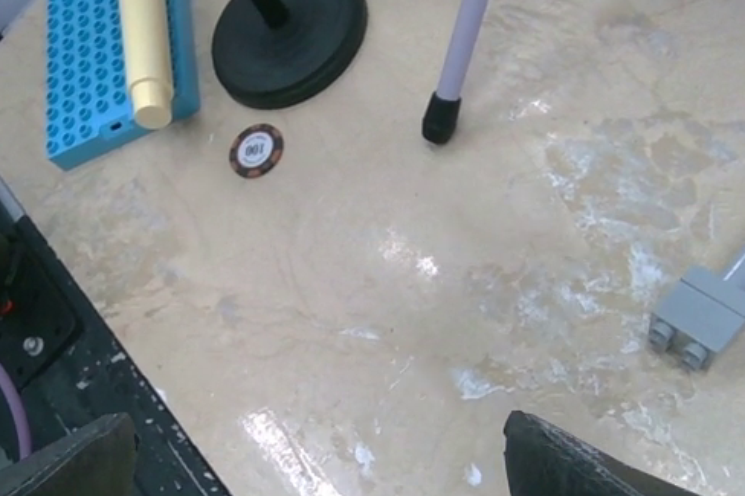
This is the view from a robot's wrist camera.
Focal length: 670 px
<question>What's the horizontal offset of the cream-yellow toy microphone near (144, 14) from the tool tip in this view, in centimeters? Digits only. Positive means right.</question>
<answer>-11.8</answer>
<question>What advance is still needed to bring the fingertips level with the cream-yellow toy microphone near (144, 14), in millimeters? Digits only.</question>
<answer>394</answer>
